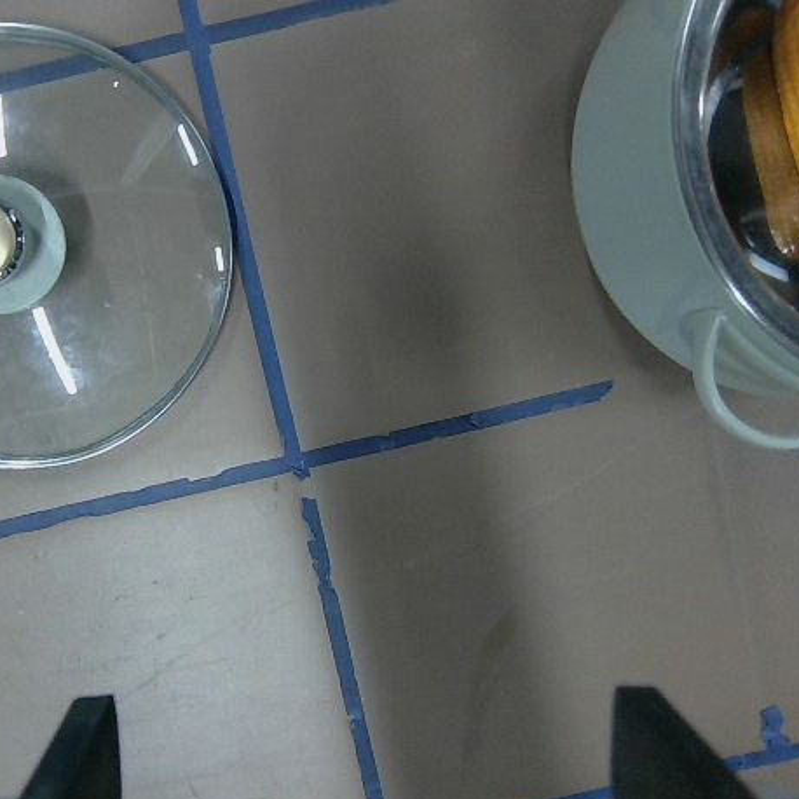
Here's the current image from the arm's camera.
Prompt: the depth at the corn @ (792, 227)? Reply in plain English.
Response: Roughly 396 millimetres from the viewpoint.

Prompt: hmm, the corn @ (792, 227)... left of my hand or right? Reply in plain English.
Response: Right, as far as I can tell.

Prompt: Up-down offset from the TCP line to the corn @ (792, 227), per the wrist camera? Reply in plain English.
Response: That's 127 millimetres up, gripper frame.

